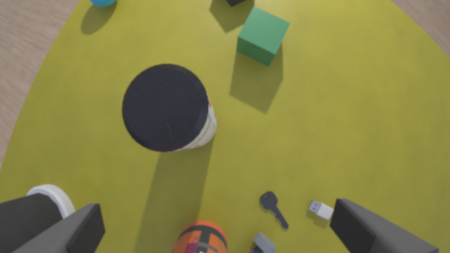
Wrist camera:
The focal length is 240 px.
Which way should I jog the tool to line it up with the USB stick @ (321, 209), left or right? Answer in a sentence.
In the photo, the USB stick @ (321, 209) is found to the right of the gripper.

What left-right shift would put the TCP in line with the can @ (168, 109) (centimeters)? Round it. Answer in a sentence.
To be in line with the can @ (168, 109), the fingertips should slide 3 centimeters left.

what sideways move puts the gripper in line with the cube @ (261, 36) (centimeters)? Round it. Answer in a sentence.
For the fingers to line up with the cube @ (261, 36), the hand should shift 5 centimeters right.

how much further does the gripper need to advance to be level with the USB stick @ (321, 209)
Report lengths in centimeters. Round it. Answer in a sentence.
Depth-wise, along the approach, the USB stick @ (321, 209) lies in front of the fingers by 13 centimeters.

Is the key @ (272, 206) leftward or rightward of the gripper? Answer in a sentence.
To grasp the key @ (272, 206), the jaws have to slide right.

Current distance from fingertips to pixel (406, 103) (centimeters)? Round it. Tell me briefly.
Pixel (406, 103) sits 32 centimeters from the gripper's fingertips.

